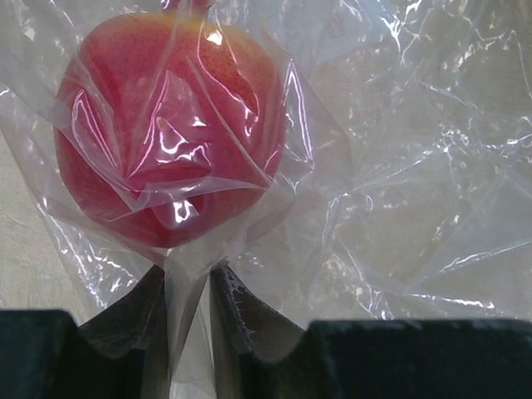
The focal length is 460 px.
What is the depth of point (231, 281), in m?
0.12
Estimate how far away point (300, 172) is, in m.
0.18
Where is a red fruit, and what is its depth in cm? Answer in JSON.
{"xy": [170, 91], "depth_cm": 11.6}
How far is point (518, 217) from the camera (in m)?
0.17
